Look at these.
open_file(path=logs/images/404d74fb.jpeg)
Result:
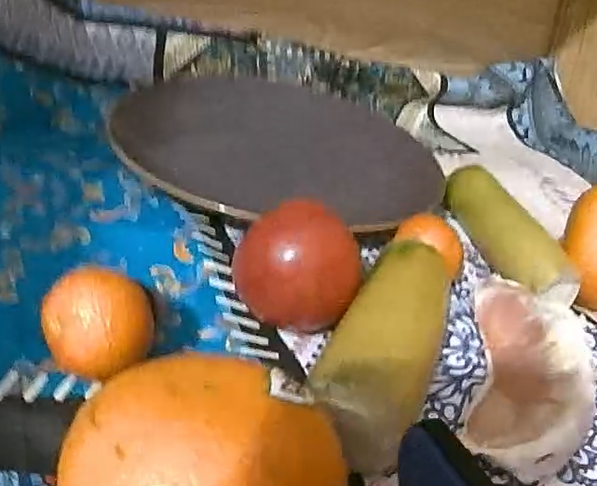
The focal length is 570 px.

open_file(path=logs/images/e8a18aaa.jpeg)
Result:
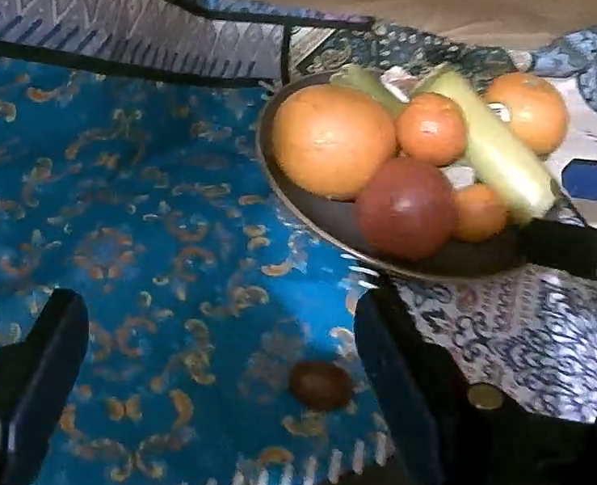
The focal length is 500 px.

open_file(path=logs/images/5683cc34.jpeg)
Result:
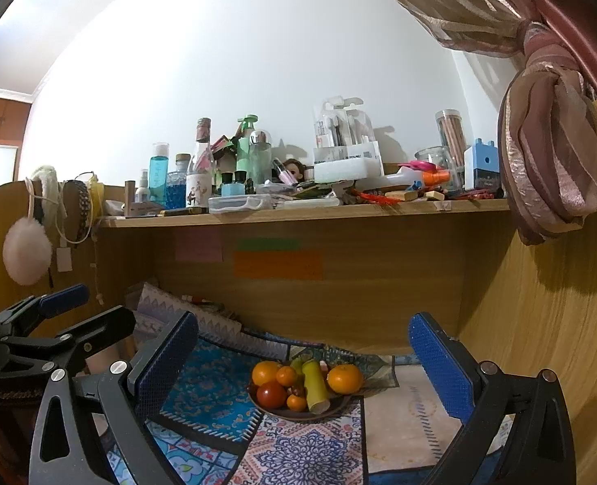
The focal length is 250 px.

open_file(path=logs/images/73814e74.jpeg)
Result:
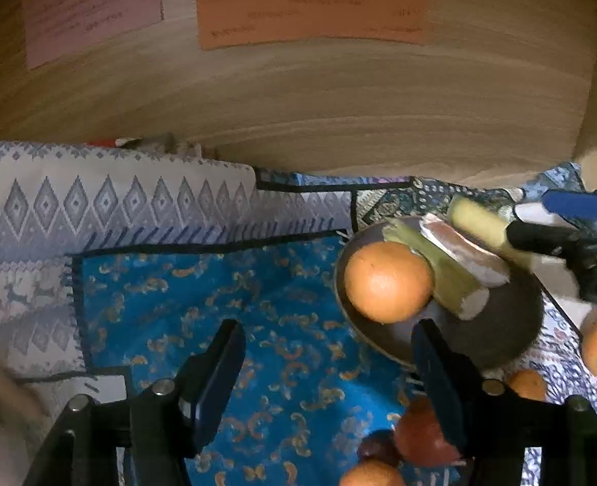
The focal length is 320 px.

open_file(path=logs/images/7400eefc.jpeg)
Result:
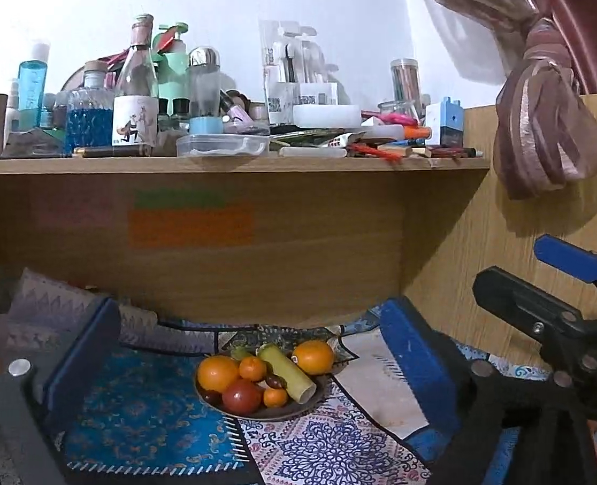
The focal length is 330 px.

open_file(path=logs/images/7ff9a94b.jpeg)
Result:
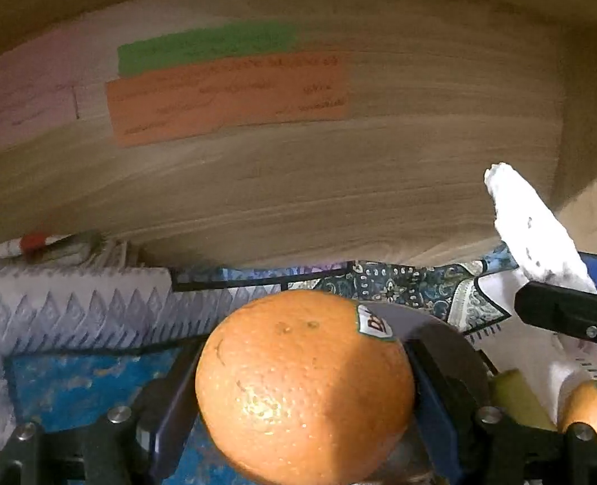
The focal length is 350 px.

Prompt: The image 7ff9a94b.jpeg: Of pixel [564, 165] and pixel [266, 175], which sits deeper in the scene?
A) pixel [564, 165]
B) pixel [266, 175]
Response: A

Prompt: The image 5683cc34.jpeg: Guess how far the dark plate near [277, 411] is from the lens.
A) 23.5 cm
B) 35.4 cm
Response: B

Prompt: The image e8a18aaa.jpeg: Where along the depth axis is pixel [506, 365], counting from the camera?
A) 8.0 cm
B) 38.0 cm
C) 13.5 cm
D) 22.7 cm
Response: D

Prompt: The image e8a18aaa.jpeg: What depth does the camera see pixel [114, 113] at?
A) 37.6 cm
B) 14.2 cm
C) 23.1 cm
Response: C

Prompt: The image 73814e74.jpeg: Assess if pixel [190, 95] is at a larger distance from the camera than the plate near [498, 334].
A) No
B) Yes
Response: B

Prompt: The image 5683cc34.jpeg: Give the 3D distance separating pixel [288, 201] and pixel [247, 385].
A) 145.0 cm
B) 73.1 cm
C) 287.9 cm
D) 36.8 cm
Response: D

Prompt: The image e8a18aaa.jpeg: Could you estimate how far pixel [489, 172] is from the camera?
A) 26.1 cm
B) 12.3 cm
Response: A

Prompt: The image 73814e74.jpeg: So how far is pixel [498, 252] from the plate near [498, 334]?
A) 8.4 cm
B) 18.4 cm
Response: A

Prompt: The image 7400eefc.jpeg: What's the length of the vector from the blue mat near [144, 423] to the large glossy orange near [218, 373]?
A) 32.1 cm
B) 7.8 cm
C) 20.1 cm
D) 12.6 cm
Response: D

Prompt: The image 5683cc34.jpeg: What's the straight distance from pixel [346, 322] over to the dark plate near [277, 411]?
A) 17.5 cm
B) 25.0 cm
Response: B

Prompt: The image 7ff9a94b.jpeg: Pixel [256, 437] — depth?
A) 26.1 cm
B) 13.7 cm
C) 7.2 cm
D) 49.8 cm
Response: C

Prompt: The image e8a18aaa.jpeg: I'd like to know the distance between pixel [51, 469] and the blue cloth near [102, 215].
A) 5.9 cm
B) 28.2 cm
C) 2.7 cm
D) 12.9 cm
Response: D

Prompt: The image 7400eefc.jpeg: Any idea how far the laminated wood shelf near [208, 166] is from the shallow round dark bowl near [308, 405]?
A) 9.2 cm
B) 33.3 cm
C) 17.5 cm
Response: B

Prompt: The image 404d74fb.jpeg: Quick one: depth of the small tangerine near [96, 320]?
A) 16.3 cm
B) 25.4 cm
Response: A

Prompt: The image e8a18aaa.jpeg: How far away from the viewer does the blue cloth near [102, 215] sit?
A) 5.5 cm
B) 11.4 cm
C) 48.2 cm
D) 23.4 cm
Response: D

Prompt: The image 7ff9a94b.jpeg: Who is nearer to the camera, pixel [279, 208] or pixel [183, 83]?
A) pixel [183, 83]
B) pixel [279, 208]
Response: A

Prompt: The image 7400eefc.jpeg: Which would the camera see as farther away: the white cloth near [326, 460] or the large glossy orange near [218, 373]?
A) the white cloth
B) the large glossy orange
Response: B

